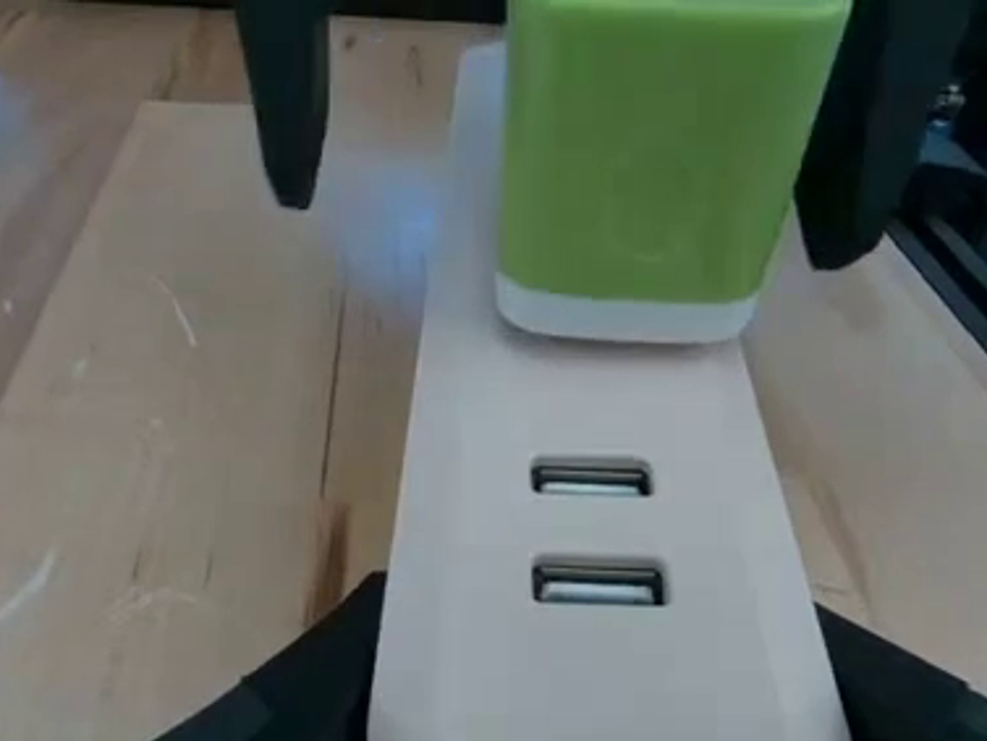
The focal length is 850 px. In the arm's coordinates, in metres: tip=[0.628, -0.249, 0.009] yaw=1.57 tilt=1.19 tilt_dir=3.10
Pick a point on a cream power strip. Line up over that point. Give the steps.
Cream power strip: pixel (603, 603)
Spot straight below the gripper: (551, 628)
Offset right in the picture ≈ 0.001 m
Offset up in the picture ≈ -0.015 m (as if seen from straight overhead; perspective puts the point's pixel above the landing spot)
Picture right, in the arm's axes = (cos(yaw), sin(yaw)) = (cos(1.57), sin(1.57)) = (0.001, 1.000)
Picture up, in the arm's axes = (-sin(yaw), cos(yaw)) = (-1.000, 0.001)
Move = offset right · picture right + offset up · picture up = 0.001 · (0.001, 1.000) + (-0.015) · (-1.000, 0.001) = (0.015, 0.001) m
Target = tip + move = (0.628, -0.249) + (0.015, 0.001) = (0.643, -0.248) m
Length of the move = √(0.015² + 0.001²) = 0.015 m
Lined up already (within 0.02 m)? 0.015 < 0.02, so yes
